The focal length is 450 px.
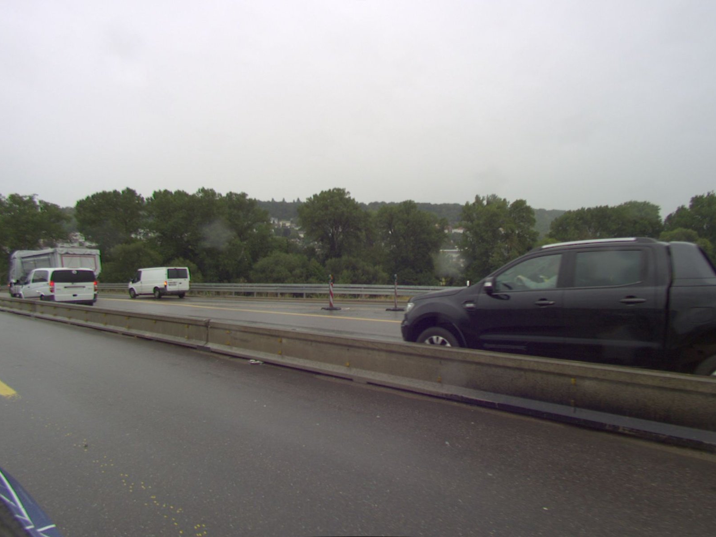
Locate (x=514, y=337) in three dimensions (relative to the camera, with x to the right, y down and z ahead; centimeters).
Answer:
(207, 89, 588)

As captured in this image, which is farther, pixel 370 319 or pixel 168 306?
pixel 168 306

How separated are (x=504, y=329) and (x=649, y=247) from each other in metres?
1.76

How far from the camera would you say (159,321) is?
9.94 metres

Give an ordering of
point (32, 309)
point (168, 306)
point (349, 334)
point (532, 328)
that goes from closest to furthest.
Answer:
point (532, 328)
point (349, 334)
point (32, 309)
point (168, 306)

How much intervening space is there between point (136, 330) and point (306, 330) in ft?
13.7

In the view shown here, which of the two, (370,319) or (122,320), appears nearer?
(122,320)

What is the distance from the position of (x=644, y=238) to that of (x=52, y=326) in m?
15.9

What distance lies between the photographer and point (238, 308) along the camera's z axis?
22420 millimetres

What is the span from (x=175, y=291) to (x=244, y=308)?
8626mm

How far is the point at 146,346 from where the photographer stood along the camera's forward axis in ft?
33.2

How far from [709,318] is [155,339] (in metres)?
9.82

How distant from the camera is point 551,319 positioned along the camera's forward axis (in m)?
5.08

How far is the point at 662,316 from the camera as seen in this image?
435cm

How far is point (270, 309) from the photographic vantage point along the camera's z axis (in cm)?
2148

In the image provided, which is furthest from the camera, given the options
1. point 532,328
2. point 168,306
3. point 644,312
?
point 168,306

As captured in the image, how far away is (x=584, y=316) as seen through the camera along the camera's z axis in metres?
4.86

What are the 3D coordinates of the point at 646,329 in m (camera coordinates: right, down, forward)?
(2.88, 0.59, 4.43)

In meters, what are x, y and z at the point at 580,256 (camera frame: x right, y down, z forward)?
(2.50, -0.13, 4.98)

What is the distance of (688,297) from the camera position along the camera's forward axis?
4314 millimetres

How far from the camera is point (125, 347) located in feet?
35.7

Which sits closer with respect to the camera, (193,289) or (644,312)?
(644,312)

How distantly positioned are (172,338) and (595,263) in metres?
8.23
